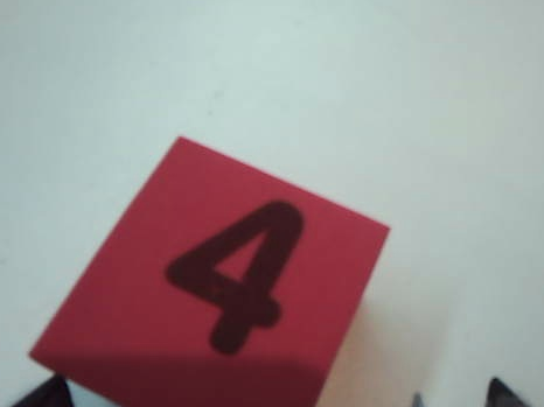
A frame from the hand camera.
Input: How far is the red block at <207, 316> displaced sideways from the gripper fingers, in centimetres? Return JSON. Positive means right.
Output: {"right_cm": -1.2}
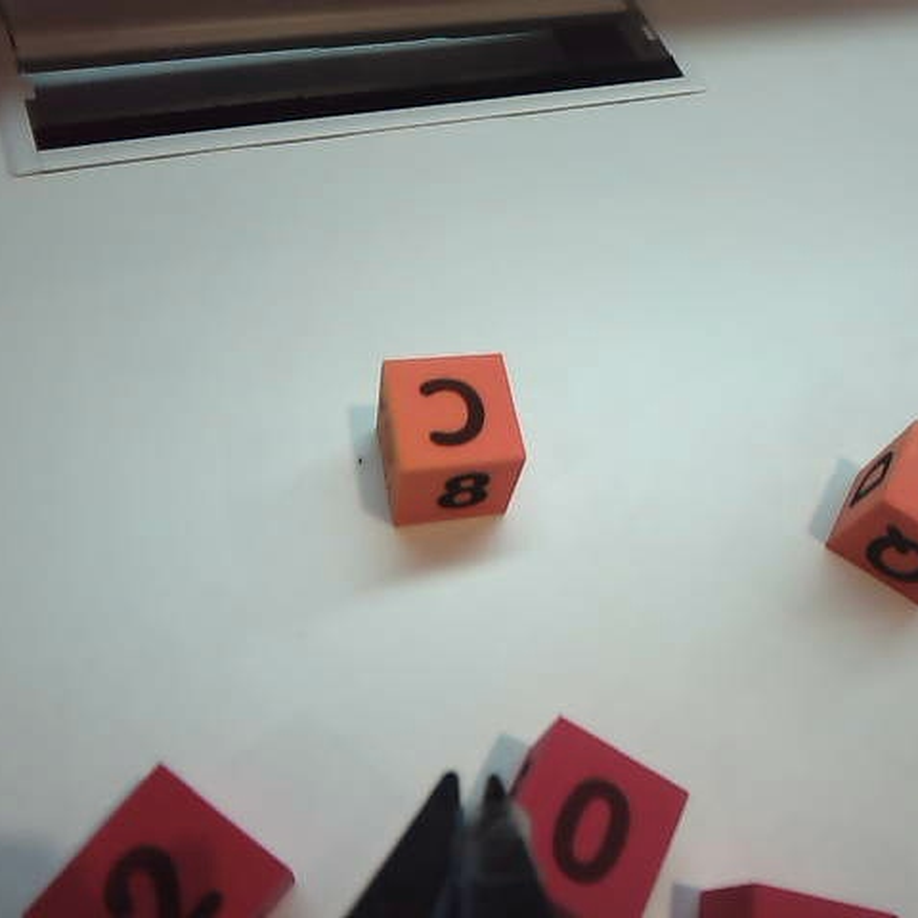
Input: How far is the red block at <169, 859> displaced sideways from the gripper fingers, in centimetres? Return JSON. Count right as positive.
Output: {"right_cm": -10.3}
